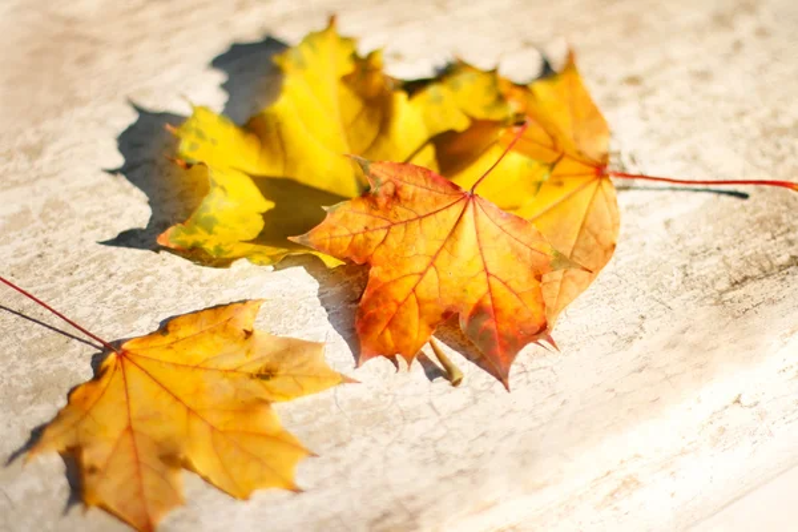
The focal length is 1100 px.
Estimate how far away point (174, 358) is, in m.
0.395
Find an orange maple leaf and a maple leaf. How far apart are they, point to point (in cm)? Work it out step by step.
Orange maple leaf: pixel (438, 265), depth ≈ 40.3 cm
Maple leaf: pixel (294, 152), depth ≈ 43.4 cm
Offset across the image ≈ 7.1 cm
Depth offset = 43.4 - 40.3 = 3.1 cm
Distance = √(offset across the image² + depth offset²) = √(7.1² + 3.1²) = 7.7 cm
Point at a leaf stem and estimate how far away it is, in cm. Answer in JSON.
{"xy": [705, 181], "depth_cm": 46.4}
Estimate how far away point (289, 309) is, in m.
0.422
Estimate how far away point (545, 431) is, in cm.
39.8
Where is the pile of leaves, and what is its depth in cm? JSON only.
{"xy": [414, 193], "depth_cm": 40.2}
